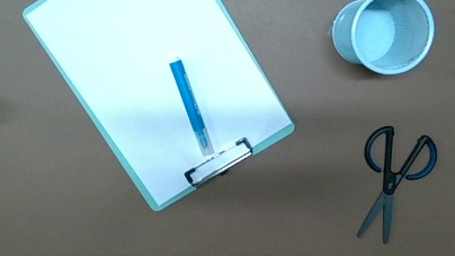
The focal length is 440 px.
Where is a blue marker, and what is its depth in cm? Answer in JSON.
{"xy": [177, 67], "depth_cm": 54.3}
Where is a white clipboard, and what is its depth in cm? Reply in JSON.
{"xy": [144, 9], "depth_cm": 54.5}
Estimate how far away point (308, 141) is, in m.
0.579
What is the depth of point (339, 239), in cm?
60.2
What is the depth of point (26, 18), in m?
0.545
